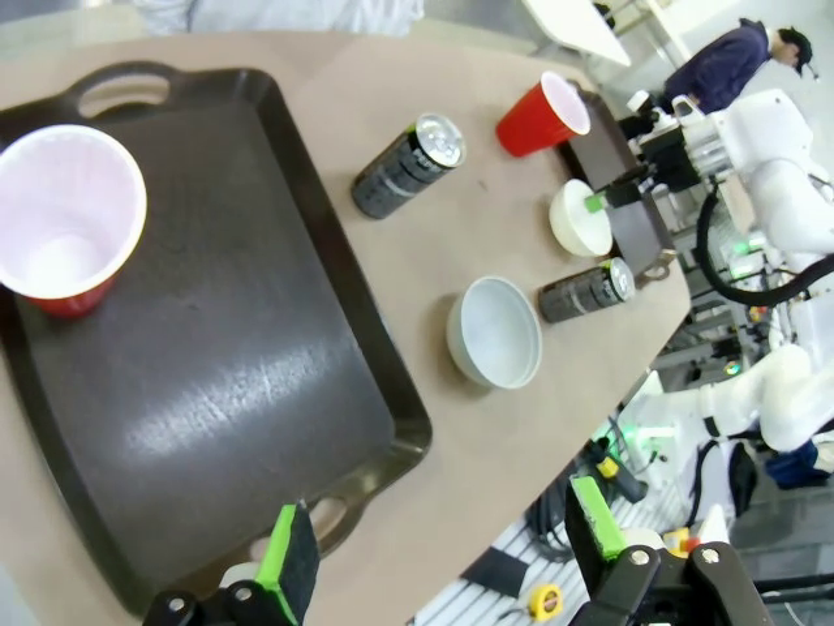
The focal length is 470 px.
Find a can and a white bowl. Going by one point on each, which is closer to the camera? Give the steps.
Can: pixel (430, 149), depth ≈ 36.0 cm
White bowl: pixel (493, 331), depth ≈ 50.4 cm
Compare the depths: 36.0 < 50.4
Closer to the camera: can
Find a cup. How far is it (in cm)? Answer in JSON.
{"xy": [551, 114], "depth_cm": 54.3}
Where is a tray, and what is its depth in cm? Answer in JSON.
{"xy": [232, 385], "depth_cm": 32.7}
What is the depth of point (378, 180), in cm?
40.6
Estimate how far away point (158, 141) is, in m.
0.33
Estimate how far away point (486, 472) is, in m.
0.46
